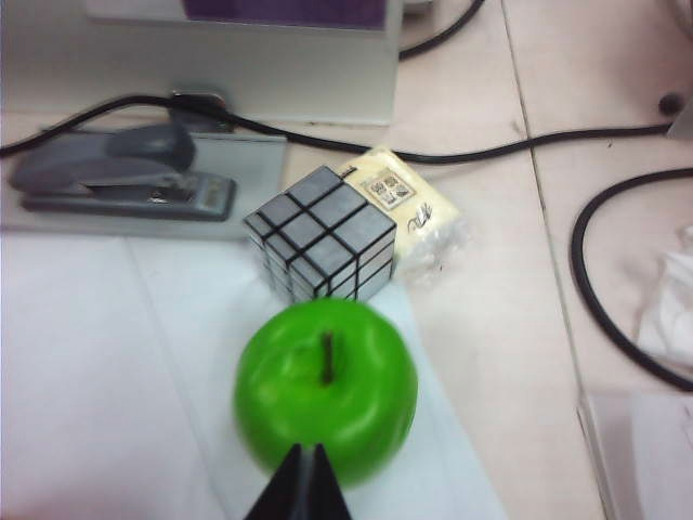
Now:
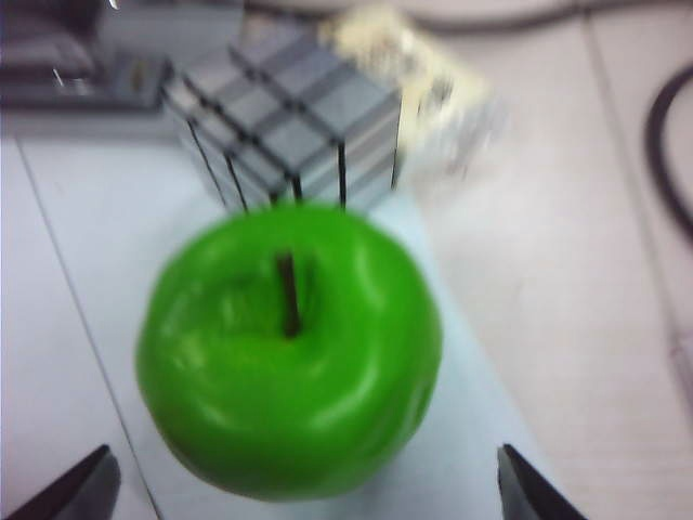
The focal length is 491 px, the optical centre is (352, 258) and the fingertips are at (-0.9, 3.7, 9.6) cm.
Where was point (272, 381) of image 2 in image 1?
[315, 410]
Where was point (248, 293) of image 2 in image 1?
[302, 356]
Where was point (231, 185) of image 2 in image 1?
[282, 280]
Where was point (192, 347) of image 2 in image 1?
[269, 389]
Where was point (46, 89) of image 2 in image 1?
[148, 202]
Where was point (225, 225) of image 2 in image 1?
[290, 312]
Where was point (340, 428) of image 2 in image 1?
[355, 438]
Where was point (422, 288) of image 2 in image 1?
[406, 355]
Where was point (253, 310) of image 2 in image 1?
[304, 367]
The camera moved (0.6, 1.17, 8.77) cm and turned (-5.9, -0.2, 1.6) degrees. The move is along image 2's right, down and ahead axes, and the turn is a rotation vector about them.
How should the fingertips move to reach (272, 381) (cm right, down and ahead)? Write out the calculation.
Same point in image 1: (315, 410)
Lens distortion: small
Without the rotation = (315, 410) rotated by (5.9, 0.2, -1.6) degrees = (321, 357)
Parallax in x = 321 - 272 = 49 px
Pixels from centre = 321 - 352 = -31 px
Depth = (focal length * move right - pixels from centre * move ahead) / parallax = (491 * 0.6 - (-31) * 8.77) / 49 = (294.6 - (-271.87)) / 49 = 566.47 / 49 = 11.6 cm
Right of the camera = (x - centre x) * depth / focal length = (272 - 352) * 11.6 / 491 = -1.9 cm
Down from the camera = (y - centre y) * depth / focal length = (381 - 258) * 11.6 / 491 = 2.9 cm
Offset = (right, down, depth) - fingertips = (-1.9, 2.9, 11.6) - (-0.9, 3.7, 9.6) = (-1.0, -0.8, 2.0) cm
Between the fingers? no
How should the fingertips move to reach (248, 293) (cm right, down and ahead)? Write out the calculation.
Same point in image 1: (302, 356)
Lens distortion: small
Without the rotation = (302, 356) rotated by (5.9, 0.2, -1.6) degrees = (306, 306)
Parallax in x = 306 - 248 = 58 px
Pixels from centre = 306 - 352 = -46 px
Depth = (focal length * move right - pixels from centre * move ahead) / parallax = (491 * 0.6 - (-46) * 8.77) / 58 = (294.6 - (-403.42)) / 58 = 698.02 / 58 = 12.0 cm
Right of the camera = (x - centre x) * depth / focal length = (248 - 352) * 12.0 / 491 = -2.5 cm
Down from the camera = (y - centre y) * depth / focal length = (293 - 258) * 12.0 / 491 = 0.9 cm
Offset = (right, down, depth) - fingertips = (-2.5, 0.9, 12.0) - (-0.9, 3.7, 9.6) = (-1.6, -2.8, 2.4) cm
Between the fingers? no
